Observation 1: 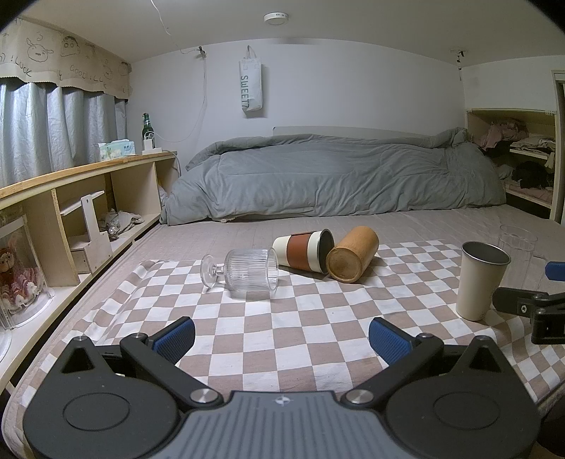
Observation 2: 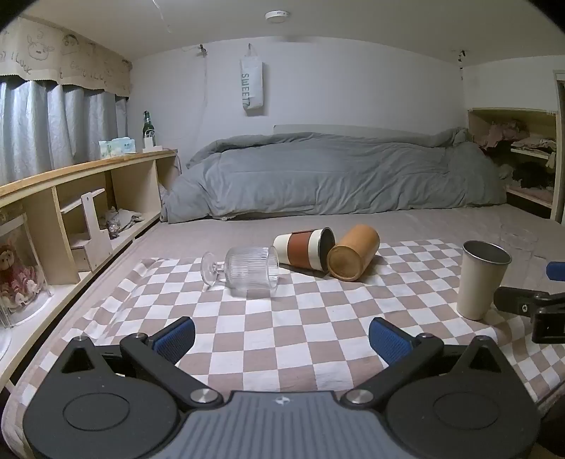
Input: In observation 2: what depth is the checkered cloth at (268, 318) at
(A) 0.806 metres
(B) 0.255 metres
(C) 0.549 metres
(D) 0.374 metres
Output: D
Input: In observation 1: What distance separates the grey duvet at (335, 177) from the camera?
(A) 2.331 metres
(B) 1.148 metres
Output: B
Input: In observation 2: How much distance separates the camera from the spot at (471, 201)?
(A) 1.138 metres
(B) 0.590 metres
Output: A
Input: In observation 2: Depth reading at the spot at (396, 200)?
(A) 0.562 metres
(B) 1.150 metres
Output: B
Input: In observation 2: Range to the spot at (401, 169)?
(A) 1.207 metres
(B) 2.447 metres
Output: A
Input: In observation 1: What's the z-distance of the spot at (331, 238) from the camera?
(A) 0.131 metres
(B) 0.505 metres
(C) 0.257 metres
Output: B
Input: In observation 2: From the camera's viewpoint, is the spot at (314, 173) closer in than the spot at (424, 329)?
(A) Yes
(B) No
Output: B
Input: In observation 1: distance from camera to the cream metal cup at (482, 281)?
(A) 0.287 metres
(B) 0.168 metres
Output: A
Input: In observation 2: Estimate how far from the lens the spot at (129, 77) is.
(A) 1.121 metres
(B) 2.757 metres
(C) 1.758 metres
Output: A
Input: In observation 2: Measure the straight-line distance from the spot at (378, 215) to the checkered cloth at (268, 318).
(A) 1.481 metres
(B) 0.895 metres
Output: B
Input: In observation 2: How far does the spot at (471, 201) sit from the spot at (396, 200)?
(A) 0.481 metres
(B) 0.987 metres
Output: A
